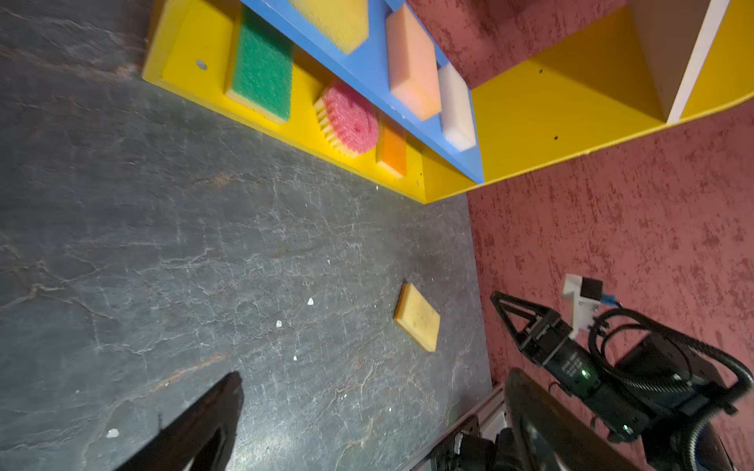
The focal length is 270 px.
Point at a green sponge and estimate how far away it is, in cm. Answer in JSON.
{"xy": [260, 64], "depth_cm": 31.1}
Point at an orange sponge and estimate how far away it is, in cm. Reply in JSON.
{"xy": [412, 64], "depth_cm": 29.9}
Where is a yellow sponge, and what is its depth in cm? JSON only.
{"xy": [417, 316], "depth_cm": 48.1}
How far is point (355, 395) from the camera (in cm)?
36.7
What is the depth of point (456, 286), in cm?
67.6
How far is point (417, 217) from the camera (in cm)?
59.0
